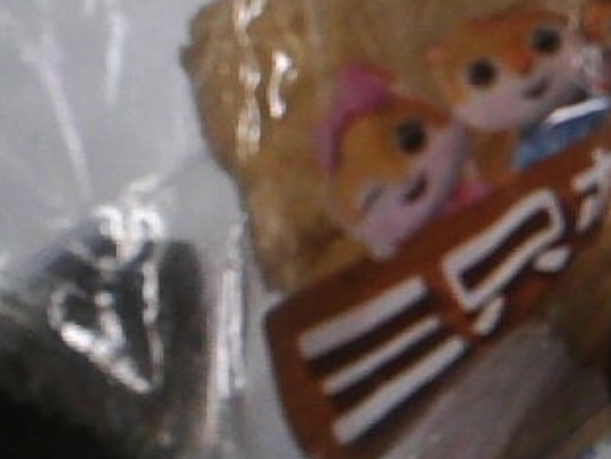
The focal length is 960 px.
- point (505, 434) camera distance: 0.11 m.
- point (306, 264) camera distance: 0.09 m.
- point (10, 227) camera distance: 0.27 m.
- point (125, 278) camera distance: 0.09 m.
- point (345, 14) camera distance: 0.09 m.
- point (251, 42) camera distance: 0.09 m.
